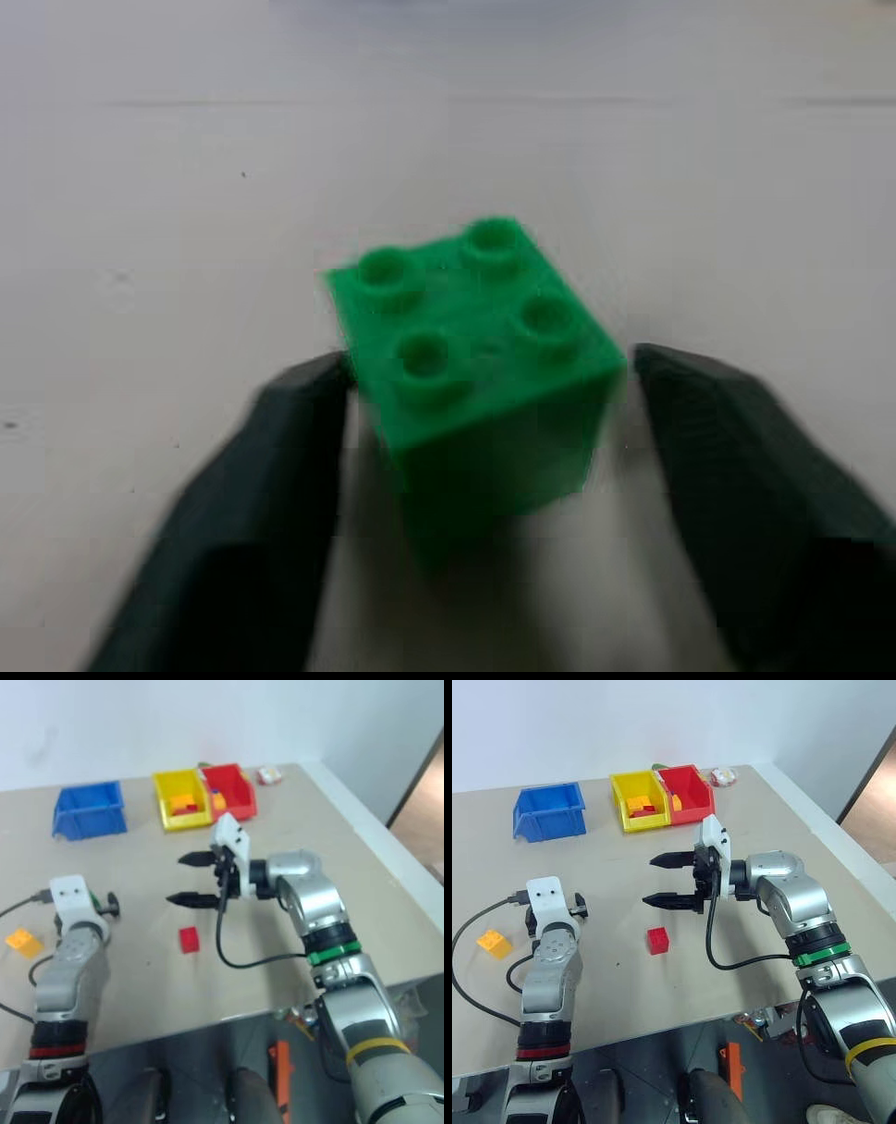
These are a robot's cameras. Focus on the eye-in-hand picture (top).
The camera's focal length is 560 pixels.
> How far is the green cube at x=477, y=370 from where the picture was taken?
3.0 inches.
> How far does pixel x=525, y=406 lie from the point of view of this shot?
2.9 inches.
> Please tell me the depth of pixel x=506, y=288 as seen from the camera.
3.4 inches.
> Measure how far the green cube at x=477, y=370 and pixel x=393, y=574 are from each other.
1.5 inches.
